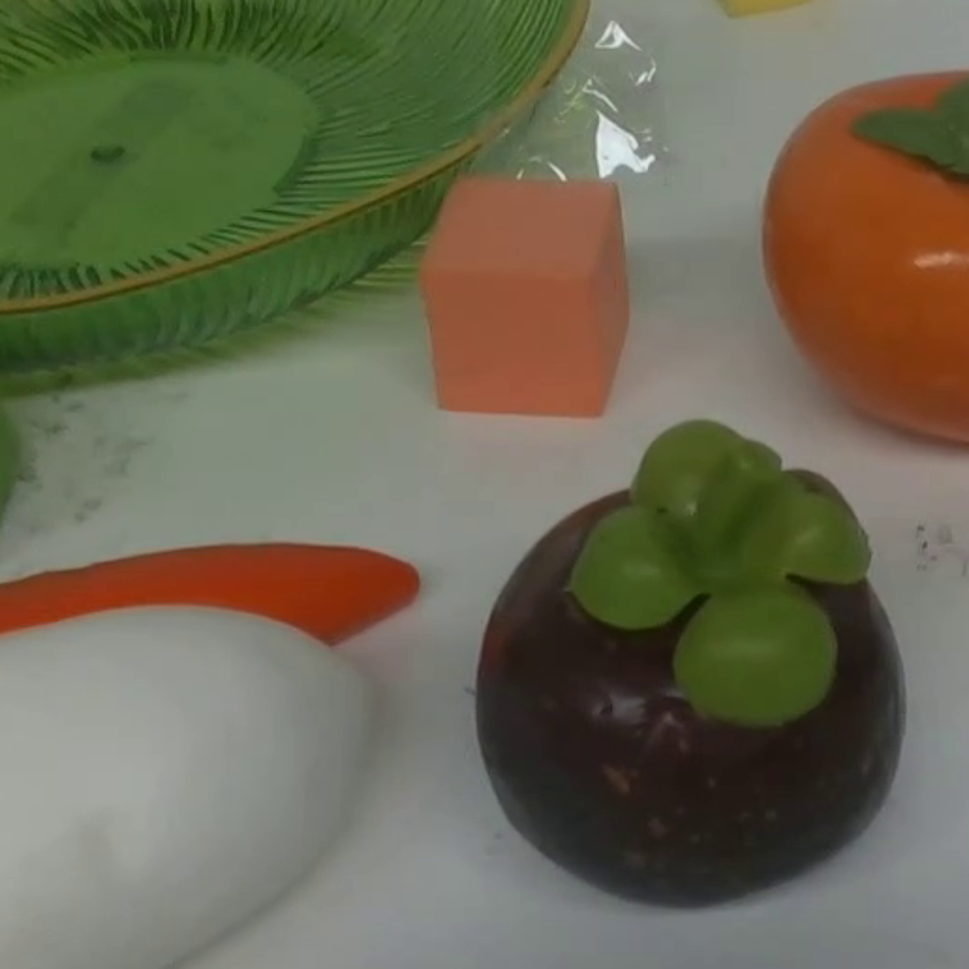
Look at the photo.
Q1. Depth reading at the mangosteen at (x=692, y=673)?
A1. It's 8.8 inches away.

Q2. Width across the mangosteen at (x=692, y=673), please.
A2. Looks like 2.5 inches.

